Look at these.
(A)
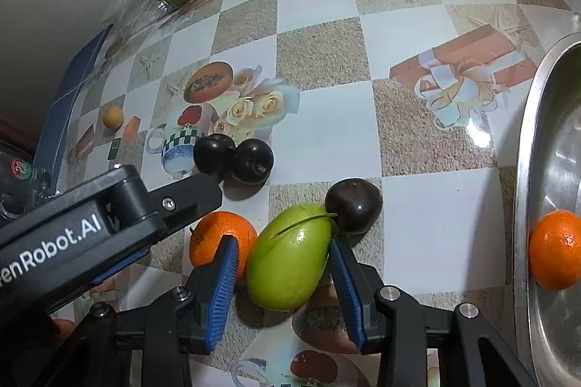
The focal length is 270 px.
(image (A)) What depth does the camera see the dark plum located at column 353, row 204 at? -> Roughly 12.2 cm
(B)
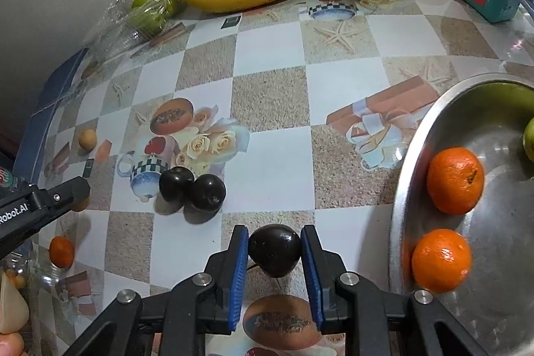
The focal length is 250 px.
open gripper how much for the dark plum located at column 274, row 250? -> Roughly 2.5 cm
